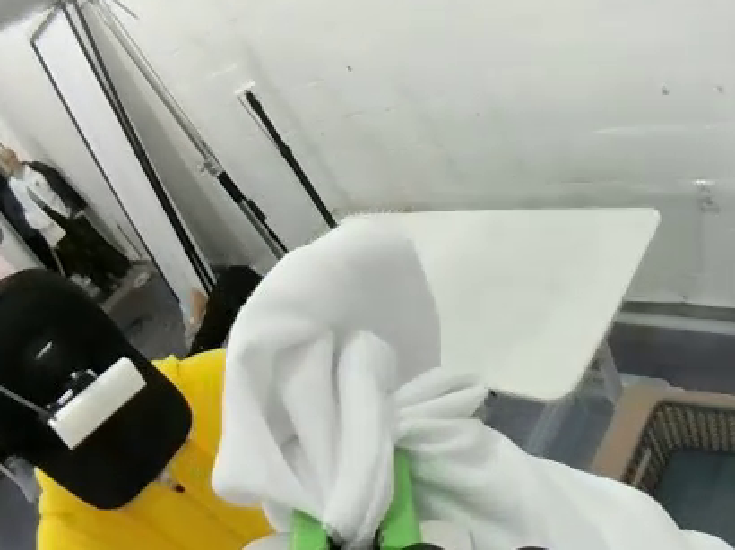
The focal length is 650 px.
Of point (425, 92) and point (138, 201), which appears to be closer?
point (425, 92)

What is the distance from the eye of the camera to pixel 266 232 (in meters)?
2.734

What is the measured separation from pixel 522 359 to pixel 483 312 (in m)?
0.205

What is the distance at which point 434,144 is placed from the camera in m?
2.419

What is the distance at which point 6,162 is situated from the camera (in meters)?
5.074

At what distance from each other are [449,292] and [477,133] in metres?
0.873

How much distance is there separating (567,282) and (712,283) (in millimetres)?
994

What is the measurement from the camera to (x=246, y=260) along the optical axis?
3.844 meters

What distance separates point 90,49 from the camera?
297.0 centimetres

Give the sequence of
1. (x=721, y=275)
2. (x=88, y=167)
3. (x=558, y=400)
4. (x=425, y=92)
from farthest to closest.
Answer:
(x=88, y=167), (x=425, y=92), (x=721, y=275), (x=558, y=400)

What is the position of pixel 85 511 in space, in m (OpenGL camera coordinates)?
(-0.339, -0.281, -0.692)

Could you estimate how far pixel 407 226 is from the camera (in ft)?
6.531

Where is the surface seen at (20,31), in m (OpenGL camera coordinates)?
(-2.365, 1.693, -3.798)

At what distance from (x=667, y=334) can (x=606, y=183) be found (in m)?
0.639

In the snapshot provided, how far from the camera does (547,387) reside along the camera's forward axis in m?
1.211

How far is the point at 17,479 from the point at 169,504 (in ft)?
12.721

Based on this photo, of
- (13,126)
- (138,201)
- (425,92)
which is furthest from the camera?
(13,126)

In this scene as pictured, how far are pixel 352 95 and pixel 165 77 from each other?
1200 mm

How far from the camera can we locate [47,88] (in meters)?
4.199

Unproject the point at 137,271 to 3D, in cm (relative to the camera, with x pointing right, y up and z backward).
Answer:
(-186.3, 4.0, -504.1)

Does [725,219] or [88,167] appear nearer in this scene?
[725,219]

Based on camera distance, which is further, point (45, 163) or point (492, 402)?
point (45, 163)

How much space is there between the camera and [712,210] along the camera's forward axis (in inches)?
73.59
